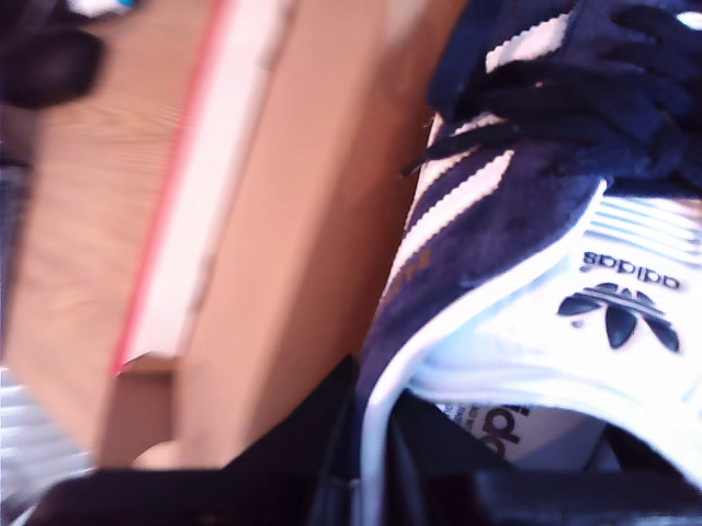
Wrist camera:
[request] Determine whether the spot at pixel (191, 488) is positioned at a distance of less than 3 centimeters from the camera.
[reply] no
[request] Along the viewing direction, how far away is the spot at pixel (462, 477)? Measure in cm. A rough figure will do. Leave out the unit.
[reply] 6
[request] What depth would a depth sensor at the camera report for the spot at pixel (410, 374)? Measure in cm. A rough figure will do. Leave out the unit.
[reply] 9
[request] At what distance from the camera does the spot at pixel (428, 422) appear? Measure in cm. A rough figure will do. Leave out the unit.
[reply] 9
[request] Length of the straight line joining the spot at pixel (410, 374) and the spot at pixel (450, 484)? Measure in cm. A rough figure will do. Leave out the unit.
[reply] 3
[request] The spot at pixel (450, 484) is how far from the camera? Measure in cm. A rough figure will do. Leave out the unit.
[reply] 6
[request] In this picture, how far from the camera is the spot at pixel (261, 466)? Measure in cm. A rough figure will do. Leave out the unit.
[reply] 8
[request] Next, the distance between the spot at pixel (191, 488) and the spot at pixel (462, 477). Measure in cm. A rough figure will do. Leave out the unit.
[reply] 3
